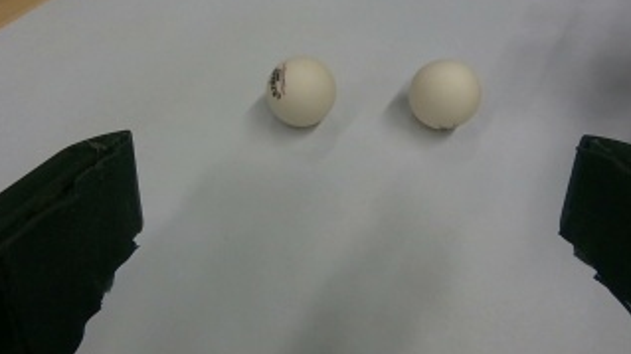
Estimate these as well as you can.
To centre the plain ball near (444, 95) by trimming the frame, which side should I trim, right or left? Left.
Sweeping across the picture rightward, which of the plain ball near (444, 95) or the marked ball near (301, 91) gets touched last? The plain ball.
